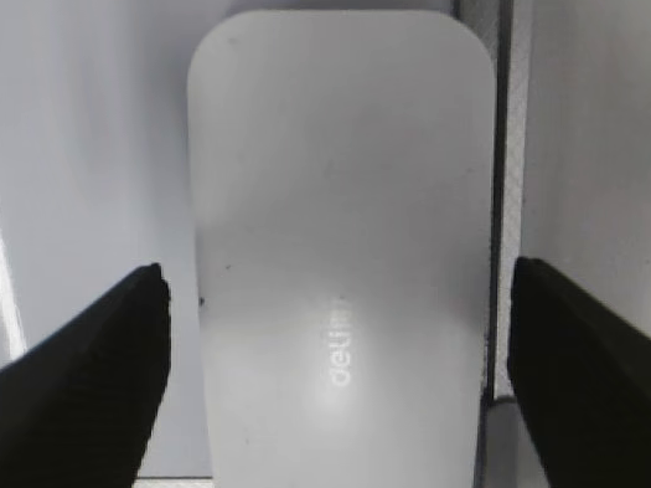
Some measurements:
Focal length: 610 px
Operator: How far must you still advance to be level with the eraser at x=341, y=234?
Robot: 15 millimeters
